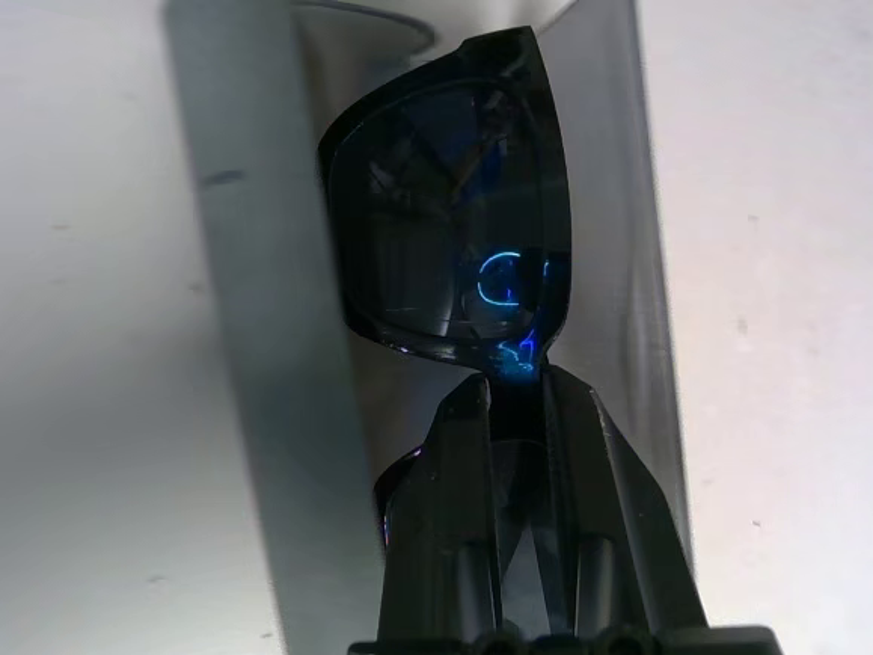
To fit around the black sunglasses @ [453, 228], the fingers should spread 5 centimetres.
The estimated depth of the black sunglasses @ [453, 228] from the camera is 12 centimetres.
